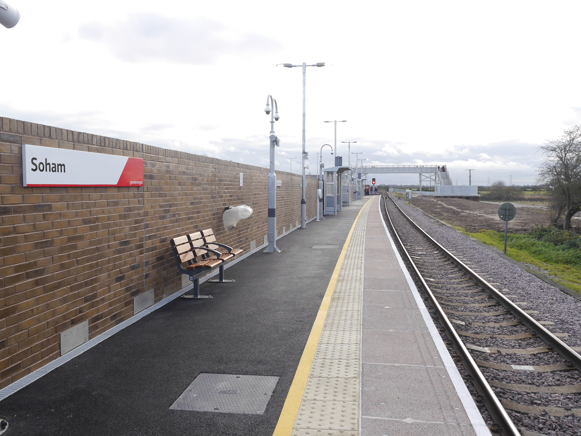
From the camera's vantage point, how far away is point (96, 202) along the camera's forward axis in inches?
189

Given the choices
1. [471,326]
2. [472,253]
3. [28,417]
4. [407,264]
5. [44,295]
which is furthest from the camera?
[472,253]

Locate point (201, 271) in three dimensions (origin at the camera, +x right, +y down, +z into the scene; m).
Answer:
(-1.35, 0.82, 6.31)

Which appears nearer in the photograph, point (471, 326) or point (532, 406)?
point (532, 406)

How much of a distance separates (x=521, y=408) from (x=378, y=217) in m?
21.5

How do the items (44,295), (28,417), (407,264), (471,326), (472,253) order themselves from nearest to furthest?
(28,417), (44,295), (471,326), (407,264), (472,253)

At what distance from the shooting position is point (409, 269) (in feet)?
31.9

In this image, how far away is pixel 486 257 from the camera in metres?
11.9

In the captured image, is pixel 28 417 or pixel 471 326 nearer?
pixel 28 417

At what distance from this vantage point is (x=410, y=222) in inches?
918

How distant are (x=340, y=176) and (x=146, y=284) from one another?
2623 centimetres

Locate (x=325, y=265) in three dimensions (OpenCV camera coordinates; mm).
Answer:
(800, 1078, 9430)

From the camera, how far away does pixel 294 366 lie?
13.5ft

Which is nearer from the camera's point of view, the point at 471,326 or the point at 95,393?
the point at 95,393

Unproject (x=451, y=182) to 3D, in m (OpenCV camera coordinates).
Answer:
(30.02, -6.62, 77.44)

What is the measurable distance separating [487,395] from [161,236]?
4.73 metres

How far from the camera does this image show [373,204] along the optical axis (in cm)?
4509

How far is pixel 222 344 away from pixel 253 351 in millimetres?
417

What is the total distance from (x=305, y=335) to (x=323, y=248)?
7127mm

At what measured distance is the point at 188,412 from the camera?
3.29 meters

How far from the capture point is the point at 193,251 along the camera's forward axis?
22.2ft

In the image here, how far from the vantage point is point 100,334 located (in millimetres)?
4898

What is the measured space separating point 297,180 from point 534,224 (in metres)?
15.7
